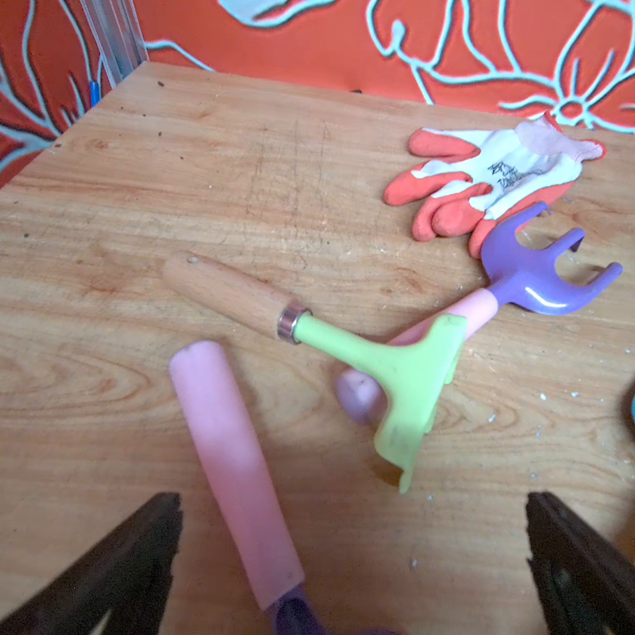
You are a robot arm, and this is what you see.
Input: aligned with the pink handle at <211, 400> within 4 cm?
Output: no
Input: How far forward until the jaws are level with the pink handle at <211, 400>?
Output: About 5.5 cm.
